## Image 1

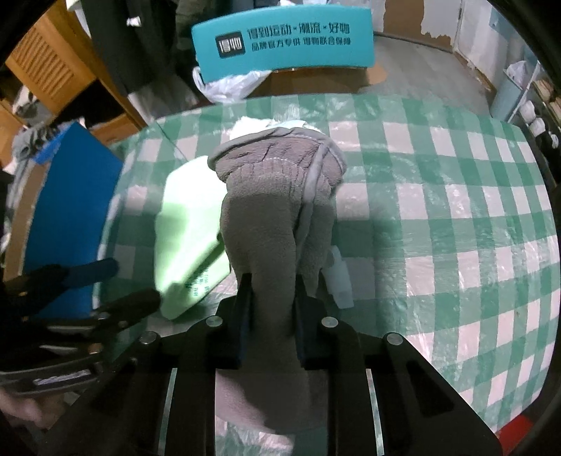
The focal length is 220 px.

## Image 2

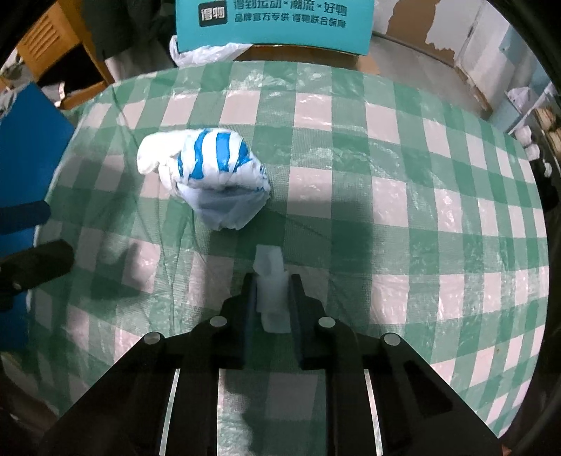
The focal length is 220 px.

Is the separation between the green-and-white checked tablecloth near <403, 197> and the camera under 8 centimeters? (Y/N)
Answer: N
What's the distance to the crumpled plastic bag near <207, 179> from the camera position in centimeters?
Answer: 10.1
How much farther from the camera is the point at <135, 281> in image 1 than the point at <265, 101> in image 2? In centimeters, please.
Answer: 2.9
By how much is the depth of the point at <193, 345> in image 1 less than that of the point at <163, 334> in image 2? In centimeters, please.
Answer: 5.6
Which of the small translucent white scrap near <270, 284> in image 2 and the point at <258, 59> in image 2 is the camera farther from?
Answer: point at <258, 59> in image 2
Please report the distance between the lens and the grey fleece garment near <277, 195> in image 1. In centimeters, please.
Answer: 10.8
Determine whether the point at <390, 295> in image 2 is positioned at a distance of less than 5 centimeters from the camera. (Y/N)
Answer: N
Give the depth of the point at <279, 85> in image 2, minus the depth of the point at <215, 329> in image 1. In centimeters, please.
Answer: 8.3
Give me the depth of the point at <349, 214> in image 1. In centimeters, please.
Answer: 18.0
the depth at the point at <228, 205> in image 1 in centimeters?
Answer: 11.5
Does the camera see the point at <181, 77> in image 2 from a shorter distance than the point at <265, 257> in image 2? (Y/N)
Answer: N
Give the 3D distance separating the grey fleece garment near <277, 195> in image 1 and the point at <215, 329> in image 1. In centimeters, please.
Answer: 6.9
